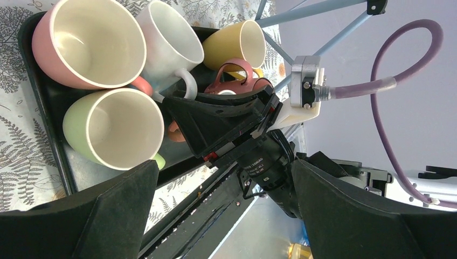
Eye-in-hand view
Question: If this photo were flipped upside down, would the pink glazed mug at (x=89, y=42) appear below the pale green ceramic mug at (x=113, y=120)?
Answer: yes

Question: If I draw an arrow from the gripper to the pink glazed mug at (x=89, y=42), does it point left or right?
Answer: left

